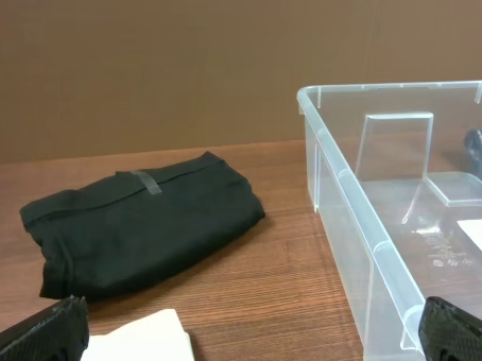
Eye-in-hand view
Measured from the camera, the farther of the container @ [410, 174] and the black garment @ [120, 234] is the container.
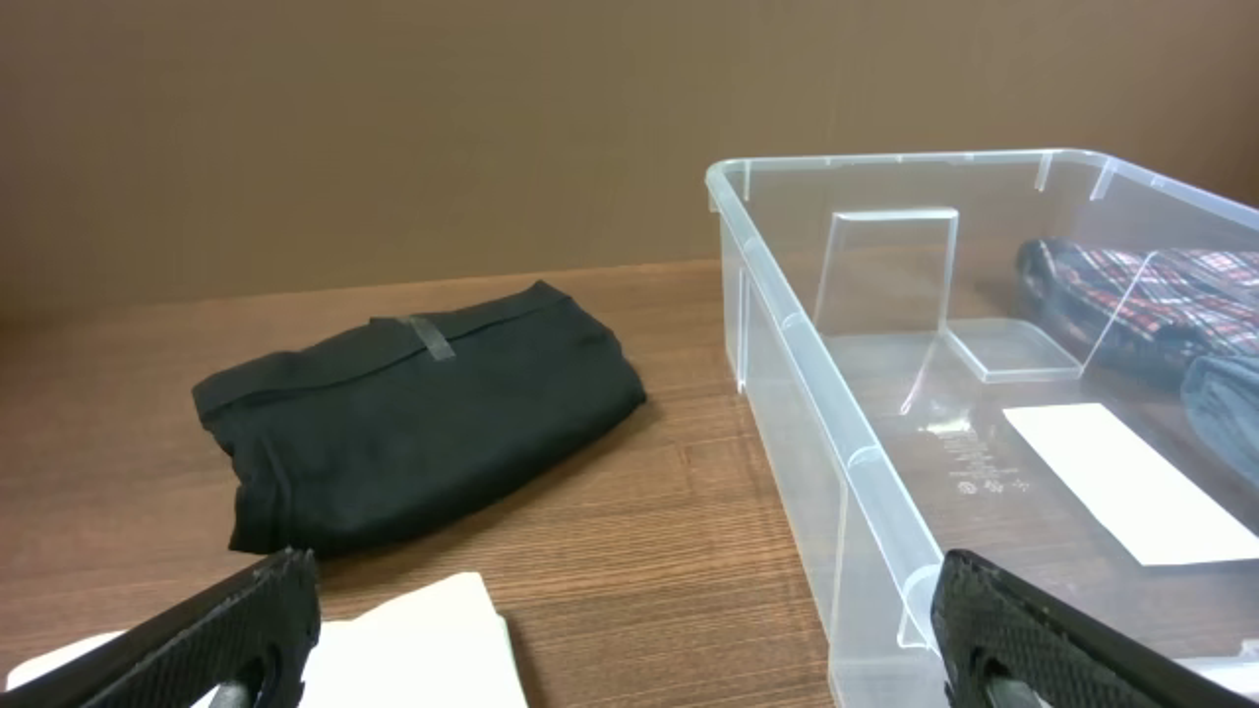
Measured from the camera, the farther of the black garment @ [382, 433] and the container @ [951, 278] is the container.
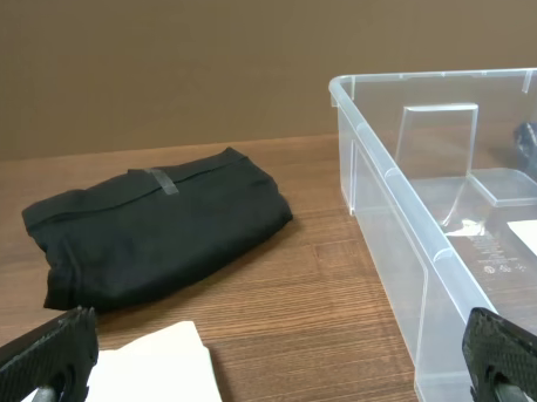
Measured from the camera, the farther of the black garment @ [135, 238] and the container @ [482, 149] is the container.
